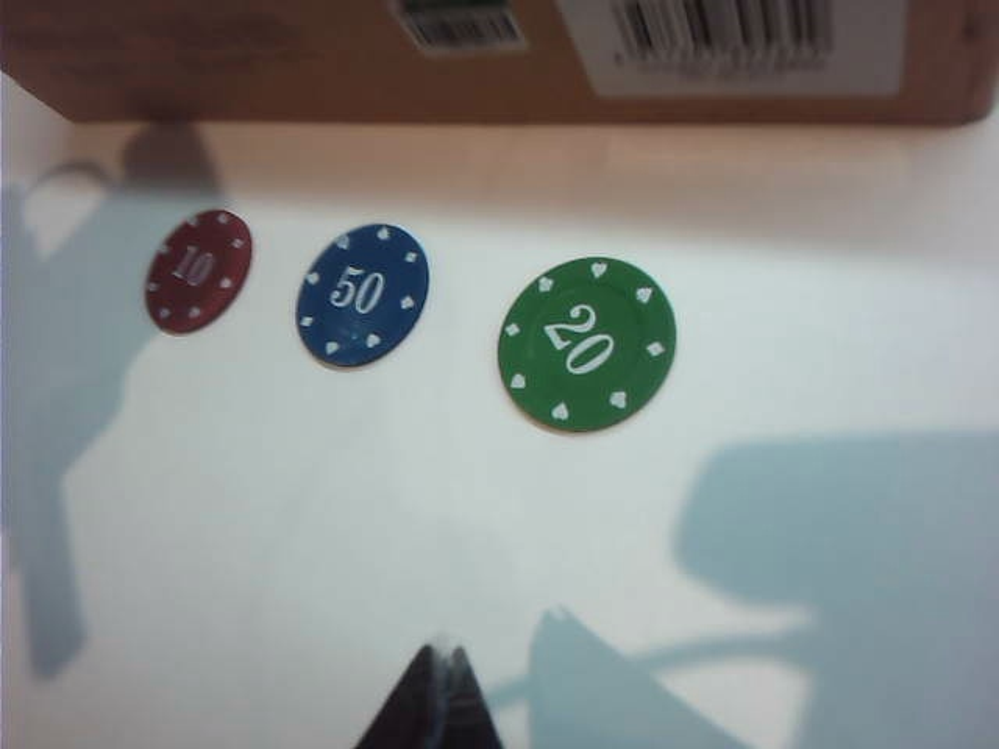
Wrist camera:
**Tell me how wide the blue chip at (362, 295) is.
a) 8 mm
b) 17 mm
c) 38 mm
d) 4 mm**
c

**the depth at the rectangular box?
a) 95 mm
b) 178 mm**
b

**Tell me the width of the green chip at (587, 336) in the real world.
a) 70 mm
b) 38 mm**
b

